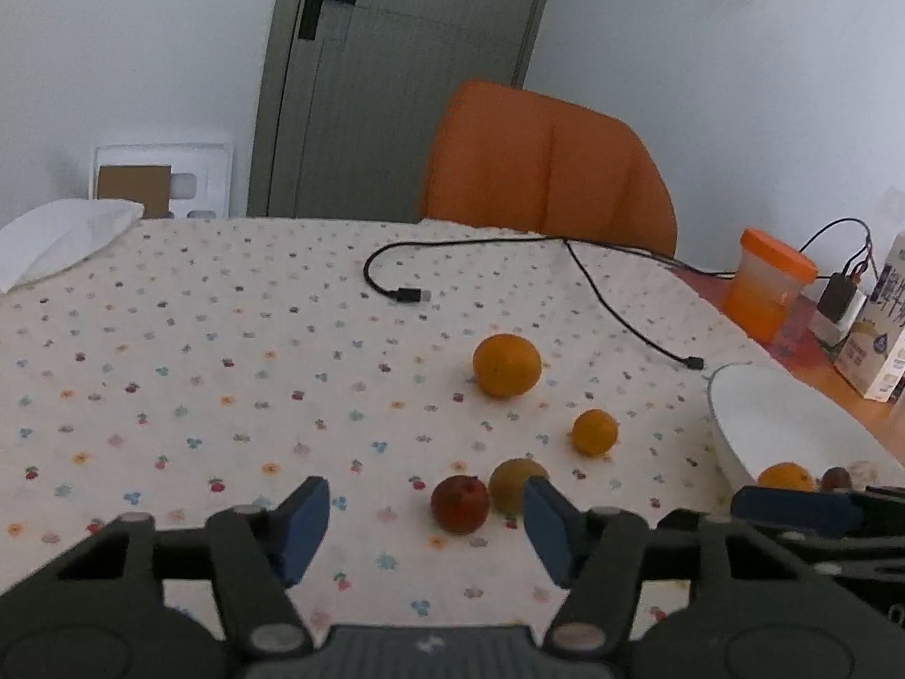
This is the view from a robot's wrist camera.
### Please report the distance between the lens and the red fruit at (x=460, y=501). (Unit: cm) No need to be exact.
21 cm

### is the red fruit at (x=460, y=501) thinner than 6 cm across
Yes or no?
yes

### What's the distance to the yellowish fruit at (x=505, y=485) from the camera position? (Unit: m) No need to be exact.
0.22 m

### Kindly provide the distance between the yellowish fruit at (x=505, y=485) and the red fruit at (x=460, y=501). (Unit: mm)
25 mm

